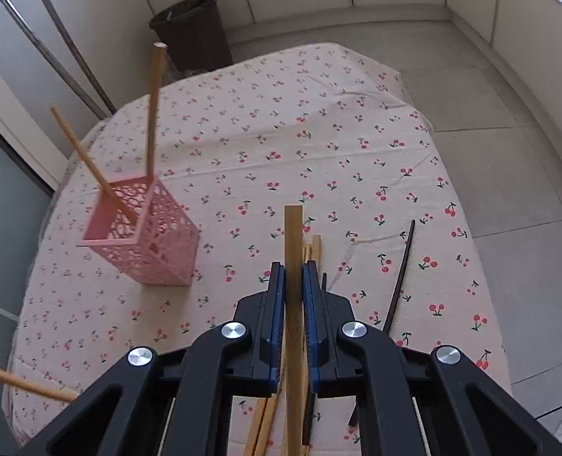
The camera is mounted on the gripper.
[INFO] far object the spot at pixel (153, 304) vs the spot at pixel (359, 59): the spot at pixel (359, 59)
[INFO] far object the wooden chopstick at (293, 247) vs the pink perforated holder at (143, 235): the pink perforated holder
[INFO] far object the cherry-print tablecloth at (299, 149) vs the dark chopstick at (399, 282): the cherry-print tablecloth
